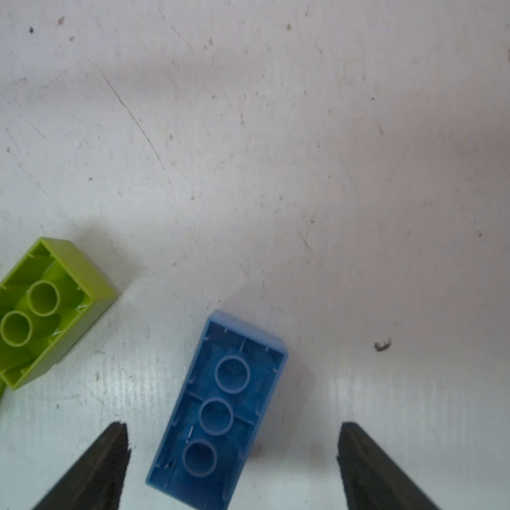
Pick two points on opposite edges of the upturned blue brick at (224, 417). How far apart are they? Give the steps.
Actual size ≈ 3.1 cm
Edges: (178, 399), (257, 430)
Size in pixels = √((257 − 178)² + (430 − 399)²) = 85 px
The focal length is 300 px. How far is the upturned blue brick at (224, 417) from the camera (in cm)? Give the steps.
Depth = focal length × actual size / size in pixels = 300 × 3.1 / 85 = 10.9 cm
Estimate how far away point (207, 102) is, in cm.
13.1
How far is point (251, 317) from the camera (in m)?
0.13
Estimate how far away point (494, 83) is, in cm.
12.3
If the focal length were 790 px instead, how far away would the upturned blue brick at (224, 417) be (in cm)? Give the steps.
Depth = focal length × actual size / size in pixels = 790 × 3.1 / 85 = 28.8 cm
